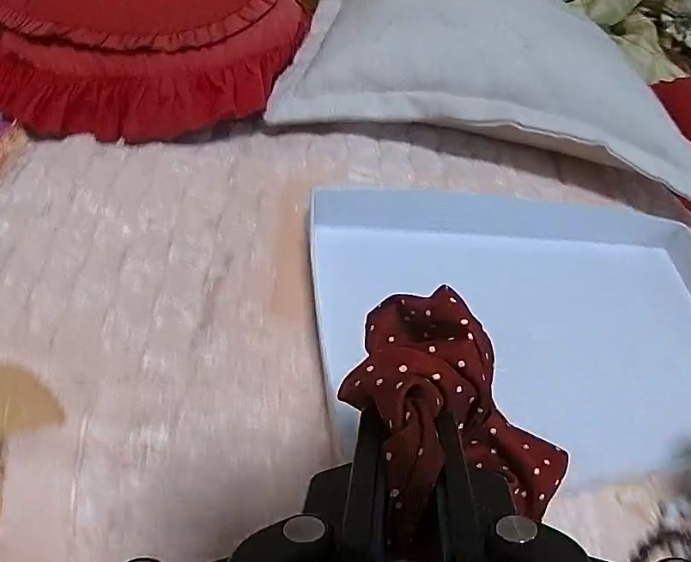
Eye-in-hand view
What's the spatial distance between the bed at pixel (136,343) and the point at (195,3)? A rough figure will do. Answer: 29cm
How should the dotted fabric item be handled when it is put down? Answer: Lower it gently and open the jaws fully so that the soft fabric does not snag.
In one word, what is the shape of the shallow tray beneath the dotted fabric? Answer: Rectangular
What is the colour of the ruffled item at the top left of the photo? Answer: Bright red
